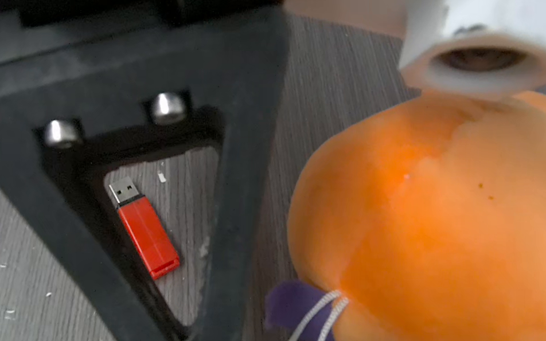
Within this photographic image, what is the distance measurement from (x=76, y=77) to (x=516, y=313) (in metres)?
0.13

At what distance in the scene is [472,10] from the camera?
91 millimetres

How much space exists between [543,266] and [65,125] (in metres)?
0.14

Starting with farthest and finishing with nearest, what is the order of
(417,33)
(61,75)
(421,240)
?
(421,240), (417,33), (61,75)

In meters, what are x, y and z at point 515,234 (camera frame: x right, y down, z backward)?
(0.071, 0.019, -0.131)

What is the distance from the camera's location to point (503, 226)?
131mm

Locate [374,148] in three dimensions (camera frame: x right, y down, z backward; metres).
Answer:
(0.036, -0.007, -0.154)

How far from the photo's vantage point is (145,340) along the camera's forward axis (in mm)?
77

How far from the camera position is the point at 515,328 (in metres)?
0.13

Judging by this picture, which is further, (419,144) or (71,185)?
(419,144)

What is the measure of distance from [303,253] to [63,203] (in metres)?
0.11

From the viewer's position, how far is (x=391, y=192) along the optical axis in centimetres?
14.0

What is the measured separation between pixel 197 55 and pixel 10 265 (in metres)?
0.16

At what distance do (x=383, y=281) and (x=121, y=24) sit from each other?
10.9 cm

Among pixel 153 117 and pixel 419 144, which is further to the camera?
pixel 419 144

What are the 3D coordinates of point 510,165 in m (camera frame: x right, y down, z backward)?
(0.074, -0.001, -0.141)

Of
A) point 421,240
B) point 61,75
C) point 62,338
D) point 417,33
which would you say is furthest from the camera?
point 62,338

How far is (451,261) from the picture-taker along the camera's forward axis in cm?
12.9

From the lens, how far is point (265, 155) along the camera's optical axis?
76 millimetres

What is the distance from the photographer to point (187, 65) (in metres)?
0.07

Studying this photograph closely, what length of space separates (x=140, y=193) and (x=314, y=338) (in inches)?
4.17

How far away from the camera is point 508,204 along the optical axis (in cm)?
13.4

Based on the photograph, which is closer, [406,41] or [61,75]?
[61,75]
